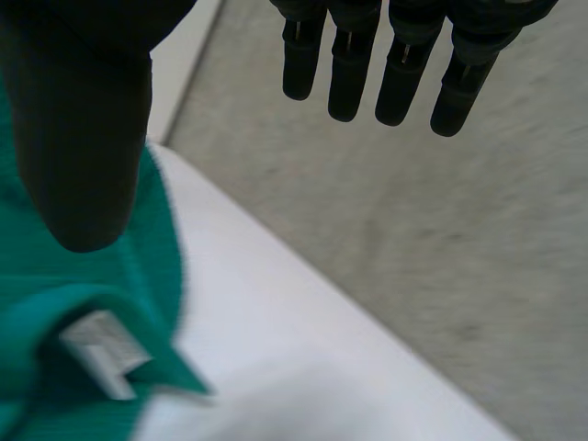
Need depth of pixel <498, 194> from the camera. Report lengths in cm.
45.9
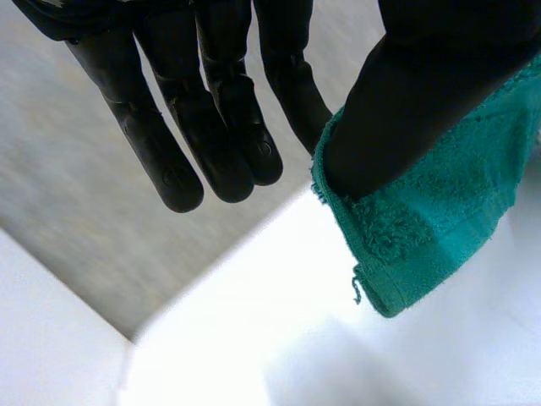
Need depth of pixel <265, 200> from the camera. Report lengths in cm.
71.4
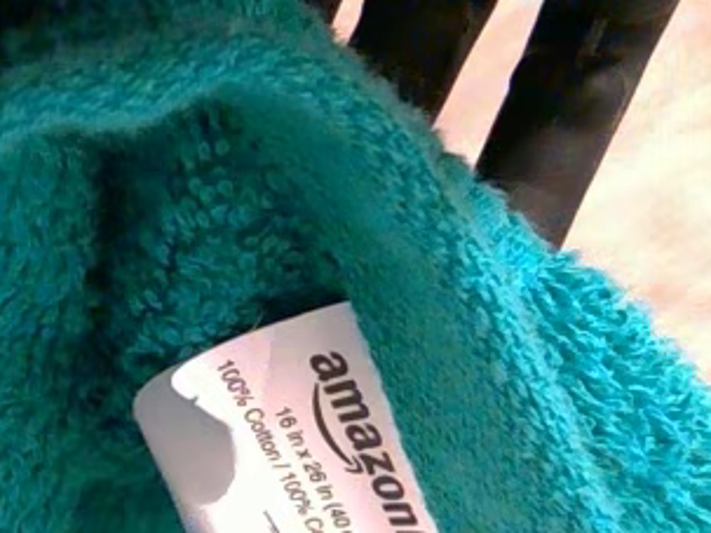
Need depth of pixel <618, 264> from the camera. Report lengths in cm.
59.2
